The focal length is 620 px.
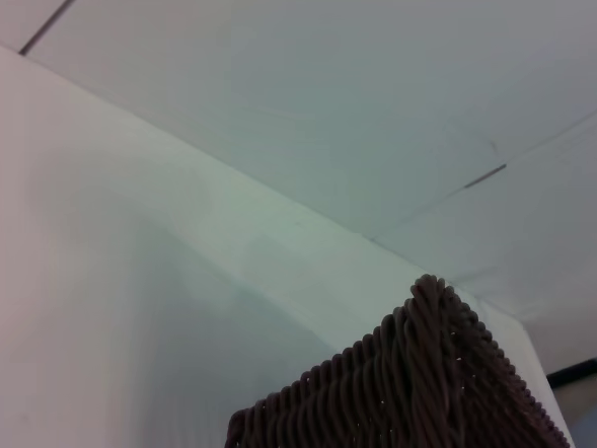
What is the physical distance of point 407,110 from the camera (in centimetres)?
47.3

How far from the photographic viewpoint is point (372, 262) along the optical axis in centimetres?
62.8

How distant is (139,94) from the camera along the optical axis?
418 mm

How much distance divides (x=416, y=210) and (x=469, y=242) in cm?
10.4

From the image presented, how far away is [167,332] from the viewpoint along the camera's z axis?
0.36m

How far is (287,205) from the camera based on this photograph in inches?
21.50

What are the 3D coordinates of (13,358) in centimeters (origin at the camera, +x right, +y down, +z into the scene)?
(-12.6, 6.0, 27.5)

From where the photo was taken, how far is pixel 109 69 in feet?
1.30

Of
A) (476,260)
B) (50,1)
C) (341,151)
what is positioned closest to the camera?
(50,1)

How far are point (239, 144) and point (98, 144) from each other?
119 mm

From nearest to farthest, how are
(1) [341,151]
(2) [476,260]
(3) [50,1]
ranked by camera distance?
(3) [50,1] < (1) [341,151] < (2) [476,260]

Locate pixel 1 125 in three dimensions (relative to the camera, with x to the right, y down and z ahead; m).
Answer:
(-0.162, -0.054, 0.337)

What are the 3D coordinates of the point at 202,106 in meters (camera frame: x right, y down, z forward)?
(-0.068, -0.083, 0.436)

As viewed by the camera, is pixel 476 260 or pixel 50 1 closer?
pixel 50 1

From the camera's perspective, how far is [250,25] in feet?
1.25

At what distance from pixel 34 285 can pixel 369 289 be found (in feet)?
1.15

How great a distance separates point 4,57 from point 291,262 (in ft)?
0.83

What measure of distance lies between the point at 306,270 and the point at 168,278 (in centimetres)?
16.2

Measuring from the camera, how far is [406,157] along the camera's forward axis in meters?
0.52

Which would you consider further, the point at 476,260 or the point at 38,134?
the point at 476,260

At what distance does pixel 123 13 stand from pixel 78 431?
0.23 m

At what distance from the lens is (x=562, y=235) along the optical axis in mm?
686
